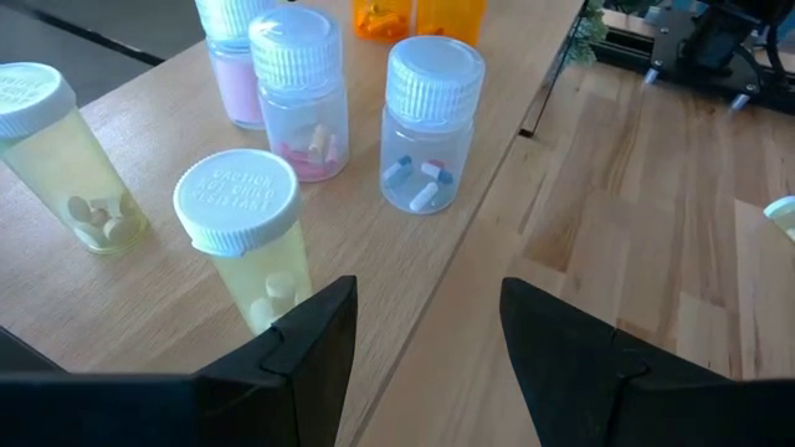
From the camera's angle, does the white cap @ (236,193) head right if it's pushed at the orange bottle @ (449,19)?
yes
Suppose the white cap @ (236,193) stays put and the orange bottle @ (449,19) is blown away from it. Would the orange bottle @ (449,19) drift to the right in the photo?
yes
